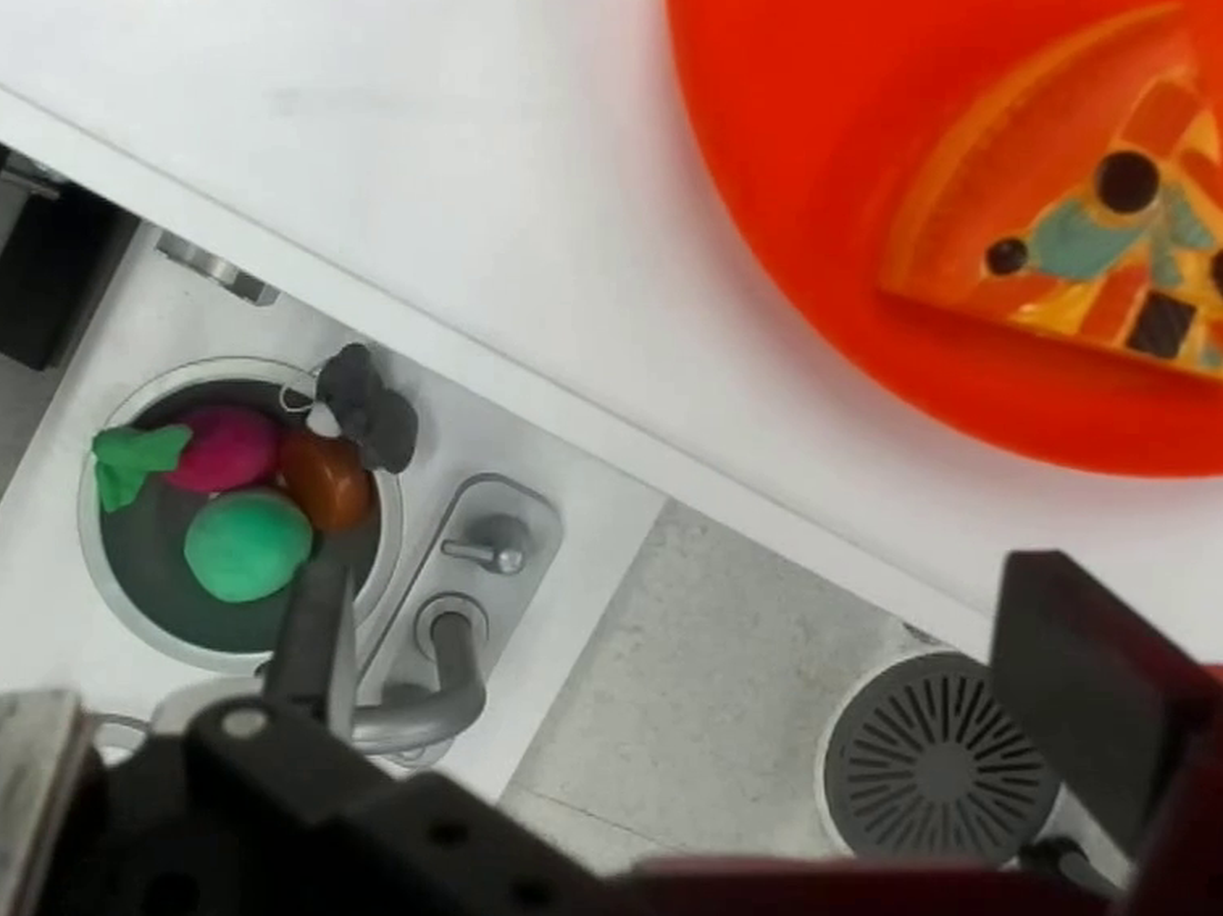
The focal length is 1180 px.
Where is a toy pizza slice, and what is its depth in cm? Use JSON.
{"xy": [1067, 241], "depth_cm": 20.5}
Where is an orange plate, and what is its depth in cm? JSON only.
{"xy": [859, 2], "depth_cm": 21.5}
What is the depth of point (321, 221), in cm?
22.1
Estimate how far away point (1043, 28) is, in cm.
21.7
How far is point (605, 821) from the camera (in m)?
1.16
